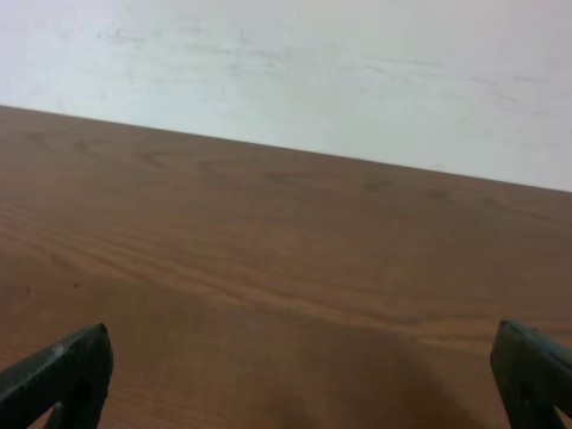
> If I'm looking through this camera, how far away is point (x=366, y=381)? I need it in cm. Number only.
28.3
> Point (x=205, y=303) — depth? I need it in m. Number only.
0.341
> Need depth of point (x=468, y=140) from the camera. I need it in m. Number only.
0.567
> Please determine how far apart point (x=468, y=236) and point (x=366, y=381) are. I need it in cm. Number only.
25.1
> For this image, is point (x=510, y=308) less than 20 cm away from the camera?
no
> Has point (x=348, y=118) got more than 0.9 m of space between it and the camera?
no
